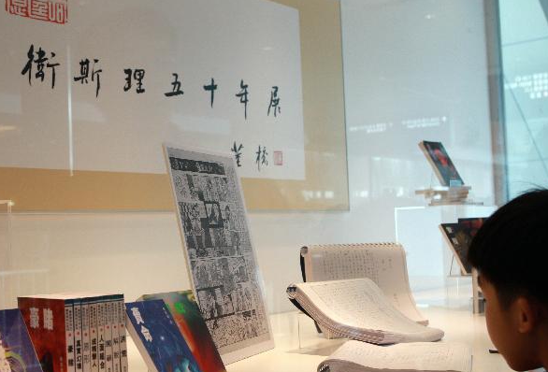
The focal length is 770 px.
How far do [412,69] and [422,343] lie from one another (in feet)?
7.40

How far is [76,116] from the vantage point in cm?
243

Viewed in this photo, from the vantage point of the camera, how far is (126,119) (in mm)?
2597

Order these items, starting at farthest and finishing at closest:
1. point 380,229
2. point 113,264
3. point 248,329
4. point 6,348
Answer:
1. point 380,229
2. point 113,264
3. point 248,329
4. point 6,348

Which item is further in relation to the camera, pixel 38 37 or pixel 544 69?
pixel 544 69

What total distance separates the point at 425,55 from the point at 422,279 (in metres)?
1.31

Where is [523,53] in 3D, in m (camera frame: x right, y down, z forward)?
(1.27, -0.68, 4.05)

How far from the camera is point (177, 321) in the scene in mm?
1628

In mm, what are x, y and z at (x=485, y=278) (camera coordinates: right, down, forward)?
(359, 157, 1329)

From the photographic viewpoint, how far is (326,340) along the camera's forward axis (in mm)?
2317

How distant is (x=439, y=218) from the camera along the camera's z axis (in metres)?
3.65

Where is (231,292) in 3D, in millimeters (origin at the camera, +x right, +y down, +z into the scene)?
(-109, 273, 1973)

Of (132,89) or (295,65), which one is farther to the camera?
(295,65)

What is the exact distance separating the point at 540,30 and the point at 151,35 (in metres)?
2.20

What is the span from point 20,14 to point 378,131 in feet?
6.54

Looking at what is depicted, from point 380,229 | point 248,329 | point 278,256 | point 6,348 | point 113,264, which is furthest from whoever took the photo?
point 380,229

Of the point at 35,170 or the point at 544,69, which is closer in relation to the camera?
the point at 35,170

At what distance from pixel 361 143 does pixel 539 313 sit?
2471 mm

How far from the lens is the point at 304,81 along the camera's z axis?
3392 millimetres

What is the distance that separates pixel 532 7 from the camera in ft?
13.2

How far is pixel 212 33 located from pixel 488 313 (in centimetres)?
190

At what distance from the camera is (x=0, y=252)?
69.4 inches

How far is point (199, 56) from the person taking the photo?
2.90 meters
